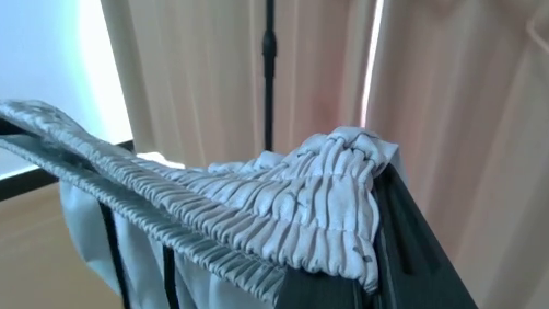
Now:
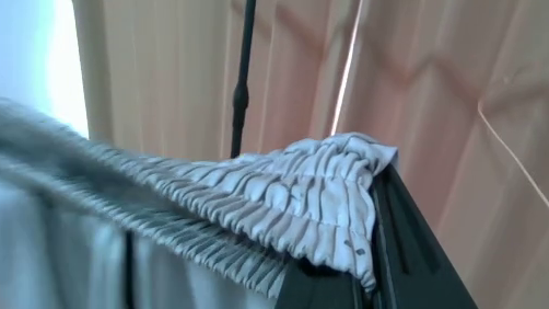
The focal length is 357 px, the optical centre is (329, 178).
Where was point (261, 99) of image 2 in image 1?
[291, 52]
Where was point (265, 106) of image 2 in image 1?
[295, 60]
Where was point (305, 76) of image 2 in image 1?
[334, 21]
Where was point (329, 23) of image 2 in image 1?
out of view
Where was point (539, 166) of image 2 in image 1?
out of view
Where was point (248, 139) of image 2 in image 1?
[282, 97]
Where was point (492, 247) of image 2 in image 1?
out of view
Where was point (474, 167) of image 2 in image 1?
[527, 96]
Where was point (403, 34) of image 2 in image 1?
out of view
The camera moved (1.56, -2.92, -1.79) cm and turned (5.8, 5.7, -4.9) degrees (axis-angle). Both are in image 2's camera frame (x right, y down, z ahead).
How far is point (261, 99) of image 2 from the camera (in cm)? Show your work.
Same point in image 1: (291, 52)
Lens distortion: small
Without the rotation = (291, 52) rotated by (-5.8, -5.7, 4.9) degrees = (266, 86)
Disparity in y = 86 - 99 = -13 px
Pixels from centre = 86 - 178 = -92 px
Depth = (focal length · move down - pixels from centre · move ahead) / disparity = (357 · (-2.92) - (-92) · (-1.79)) / (-13) = (-1042.44 - 164.68) / (-13) = -1207.12 / (-13) = 92.9 cm
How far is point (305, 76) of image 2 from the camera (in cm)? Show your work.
Same point in image 1: (334, 21)
Lens distortion: small
Without the rotation = (334, 21) rotated by (-5.8, -5.7, 4.9) degrees = (310, 62)
Disparity in y = 62 - 76 = -14 px
Pixels from centre = 62 - 178 = -116 px
Depth = (focal length · move down - pixels from centre · move ahead) / disparity = (357 · (-2.92) - (-116) · (-1.79)) / (-14) = (-1042.44 - 207.64) / (-14) = -1250.08 / (-14) = 89.3 cm
